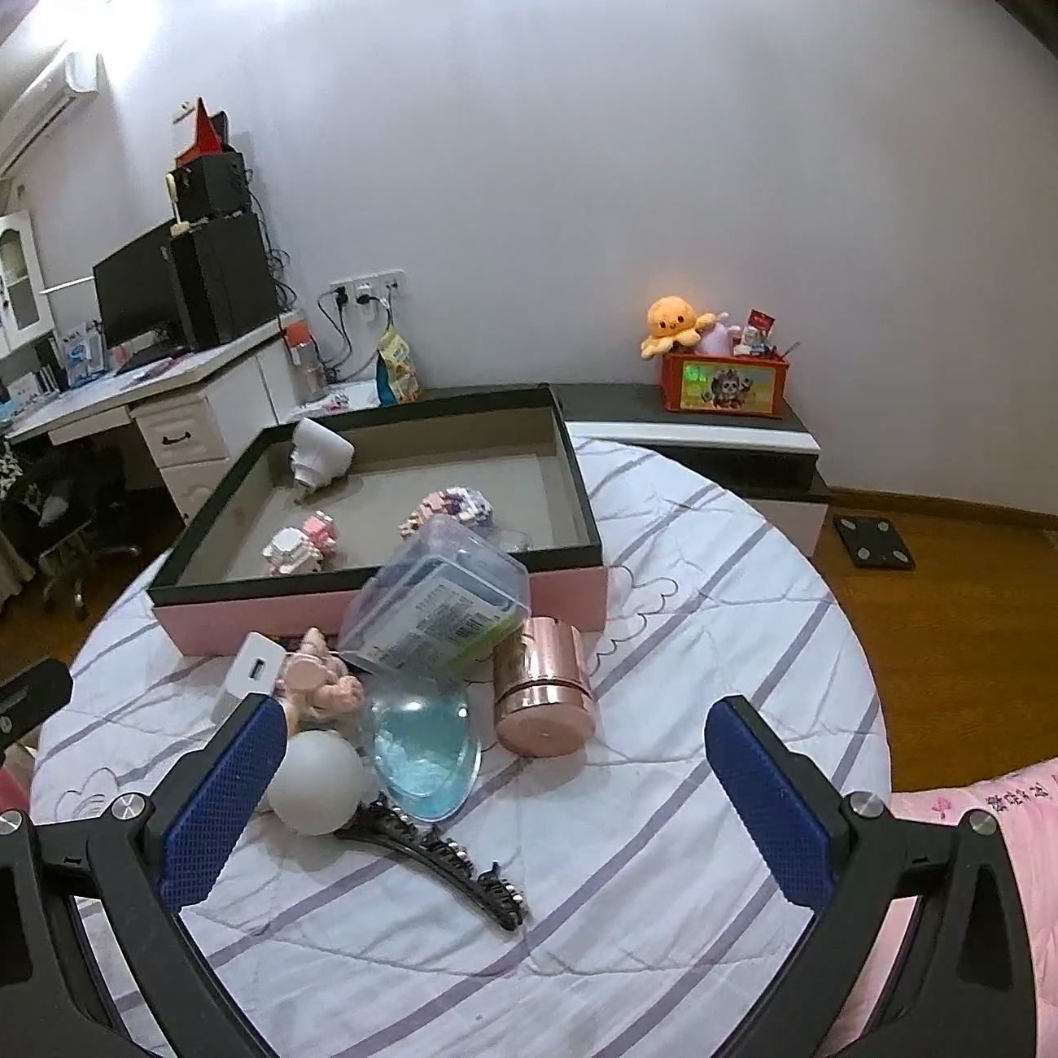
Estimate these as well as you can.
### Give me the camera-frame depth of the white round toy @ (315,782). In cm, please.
about 18.5 centimetres

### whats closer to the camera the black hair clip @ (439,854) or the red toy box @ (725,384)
the black hair clip

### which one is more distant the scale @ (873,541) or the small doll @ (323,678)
the scale

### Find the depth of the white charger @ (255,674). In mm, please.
about 228 millimetres

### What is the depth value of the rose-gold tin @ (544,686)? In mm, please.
about 209 millimetres

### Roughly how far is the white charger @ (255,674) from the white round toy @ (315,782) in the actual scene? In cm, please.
about 7.2 centimetres

